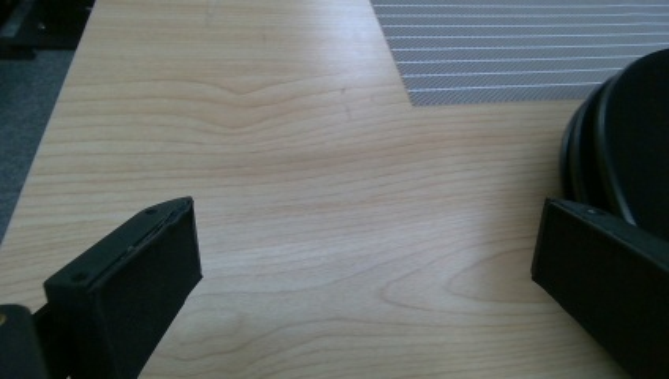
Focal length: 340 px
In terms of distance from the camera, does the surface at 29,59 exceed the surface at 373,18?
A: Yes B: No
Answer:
A: Yes
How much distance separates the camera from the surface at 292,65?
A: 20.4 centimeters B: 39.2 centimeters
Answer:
A: 20.4 centimeters
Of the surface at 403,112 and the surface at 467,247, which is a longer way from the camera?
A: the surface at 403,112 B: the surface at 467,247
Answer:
A: the surface at 403,112
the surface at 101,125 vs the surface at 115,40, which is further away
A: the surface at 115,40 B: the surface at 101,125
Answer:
A: the surface at 115,40
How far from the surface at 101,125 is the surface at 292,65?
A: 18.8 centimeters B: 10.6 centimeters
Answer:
B: 10.6 centimeters
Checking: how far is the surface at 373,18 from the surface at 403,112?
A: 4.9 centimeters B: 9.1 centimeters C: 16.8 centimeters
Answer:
B: 9.1 centimeters
